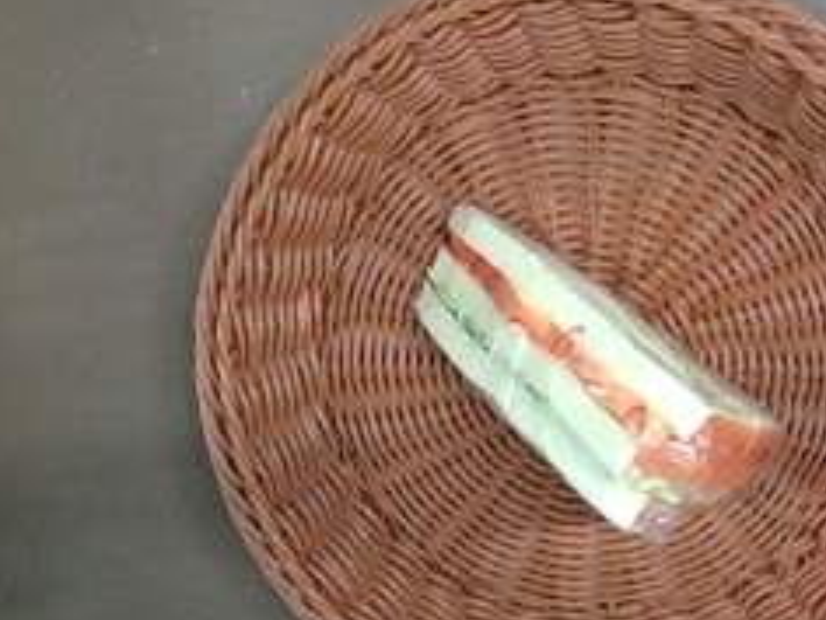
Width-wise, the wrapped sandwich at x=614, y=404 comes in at 0.06 metres.
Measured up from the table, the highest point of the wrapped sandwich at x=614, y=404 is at 0.13 metres.
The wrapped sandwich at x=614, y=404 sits 0.44 metres from the camera.
